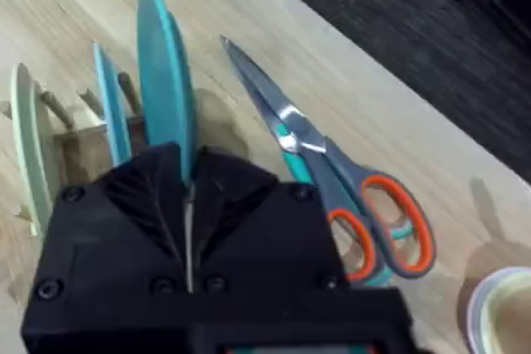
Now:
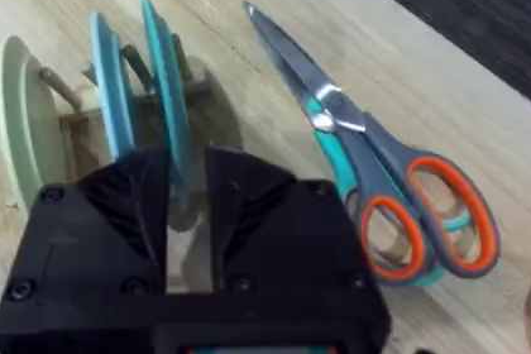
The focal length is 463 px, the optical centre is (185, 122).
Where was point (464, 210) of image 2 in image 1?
[408, 221]
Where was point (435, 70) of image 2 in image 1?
[383, 100]
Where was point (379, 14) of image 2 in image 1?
[337, 51]
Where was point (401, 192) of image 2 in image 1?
[356, 206]
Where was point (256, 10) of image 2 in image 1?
[231, 44]
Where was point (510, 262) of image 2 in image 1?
[443, 264]
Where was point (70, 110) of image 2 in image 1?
[63, 130]
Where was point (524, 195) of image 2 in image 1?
[455, 208]
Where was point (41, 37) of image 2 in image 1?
[34, 61]
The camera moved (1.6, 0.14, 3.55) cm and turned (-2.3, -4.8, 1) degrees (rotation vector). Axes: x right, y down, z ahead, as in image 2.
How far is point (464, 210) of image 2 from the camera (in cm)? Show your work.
Match in image 1: (408, 221)
Lens distortion: small
With the camera's turn undone = (408, 221) rotated by (2.3, 4.8, -1) degrees = (458, 201)
Shift in y = 201 - 210 = -9 px, too small to triangulate
Depth by eye ~ 27.0 cm
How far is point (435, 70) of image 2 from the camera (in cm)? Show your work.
Match in image 1: (383, 100)
Lens distortion: small
With the camera's turn undone = (383, 100) rotated by (2.3, 4.8, -1) degrees = (431, 76)
Shift in y = 76 - 70 = 6 px, too small to triangulate
Depth by eye ~ 30.0 cm
